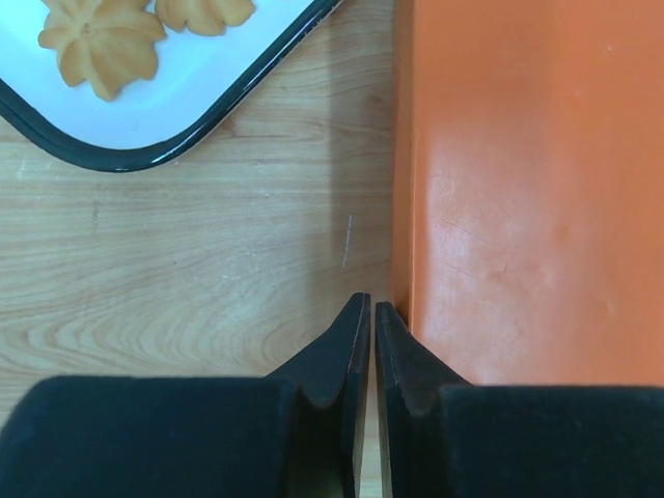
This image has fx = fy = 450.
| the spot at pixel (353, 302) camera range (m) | 0.136 |
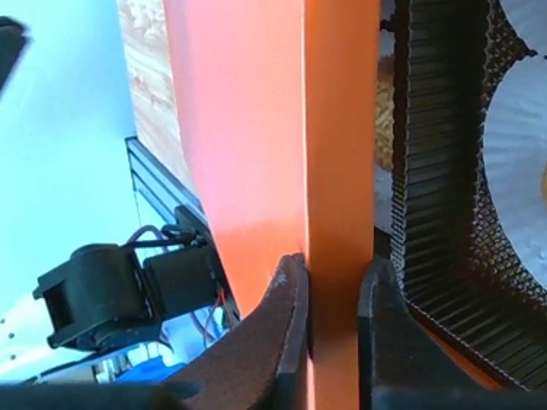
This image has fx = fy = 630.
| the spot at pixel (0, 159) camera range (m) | 0.816 |
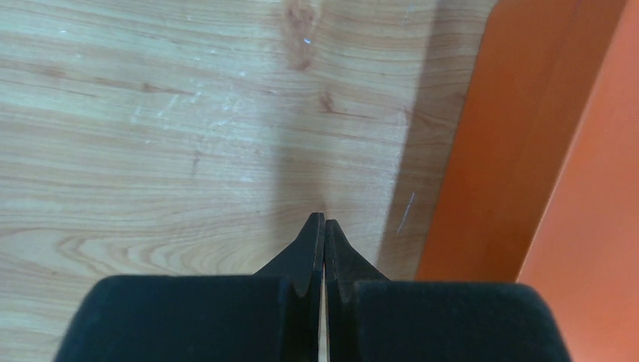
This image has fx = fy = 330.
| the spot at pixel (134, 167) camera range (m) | 0.146 |
